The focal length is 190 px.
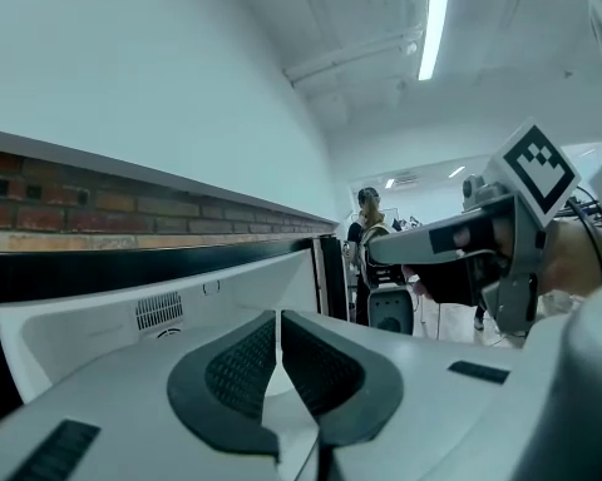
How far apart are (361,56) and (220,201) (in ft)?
6.027

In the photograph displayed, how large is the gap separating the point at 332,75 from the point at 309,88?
1.052 feet

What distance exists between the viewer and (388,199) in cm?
442.9

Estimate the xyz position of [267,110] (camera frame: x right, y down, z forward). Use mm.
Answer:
(-175, -744, 927)

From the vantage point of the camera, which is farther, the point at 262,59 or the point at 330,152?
the point at 330,152

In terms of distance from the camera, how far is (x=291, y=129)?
128.6 centimetres

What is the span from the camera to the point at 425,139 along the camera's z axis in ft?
8.232

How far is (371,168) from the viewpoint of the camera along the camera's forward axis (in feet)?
9.224

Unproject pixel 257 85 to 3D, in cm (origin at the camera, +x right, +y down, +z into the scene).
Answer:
(-22.0, -86.2, 83.7)

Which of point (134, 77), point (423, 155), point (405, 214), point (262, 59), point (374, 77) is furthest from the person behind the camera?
point (405, 214)

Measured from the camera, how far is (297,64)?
128.3 cm

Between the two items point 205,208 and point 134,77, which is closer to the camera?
point 134,77

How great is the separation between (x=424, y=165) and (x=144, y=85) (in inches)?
133.00

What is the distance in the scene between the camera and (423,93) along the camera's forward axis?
7.762 feet

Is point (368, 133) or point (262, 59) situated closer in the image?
point (262, 59)

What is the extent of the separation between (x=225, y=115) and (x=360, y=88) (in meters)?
2.441

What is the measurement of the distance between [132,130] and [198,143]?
0.674 feet

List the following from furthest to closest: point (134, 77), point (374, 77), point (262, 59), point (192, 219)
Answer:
point (374, 77) → point (262, 59) → point (192, 219) → point (134, 77)

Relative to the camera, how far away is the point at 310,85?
1846mm

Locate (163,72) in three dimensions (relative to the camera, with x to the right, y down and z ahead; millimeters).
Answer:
(-357, -452, 312)

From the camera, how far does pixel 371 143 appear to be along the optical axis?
108.34 inches

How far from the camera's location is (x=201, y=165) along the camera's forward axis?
18.33 inches

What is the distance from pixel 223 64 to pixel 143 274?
0.925m
